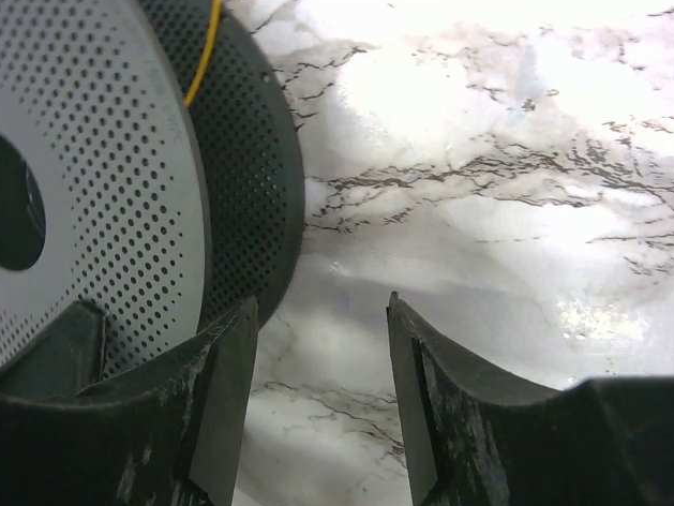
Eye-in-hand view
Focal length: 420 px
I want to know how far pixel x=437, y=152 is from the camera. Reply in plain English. About 15.5cm from the camera.
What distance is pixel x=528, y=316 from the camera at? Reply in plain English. The camera is 15.7cm from pixel x=528, y=316.
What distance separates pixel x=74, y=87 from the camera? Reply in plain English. The depth is 12.7cm.
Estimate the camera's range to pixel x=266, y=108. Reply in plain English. I'd estimate 17.6cm.
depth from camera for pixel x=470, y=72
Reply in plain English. I'd estimate 14.4cm.
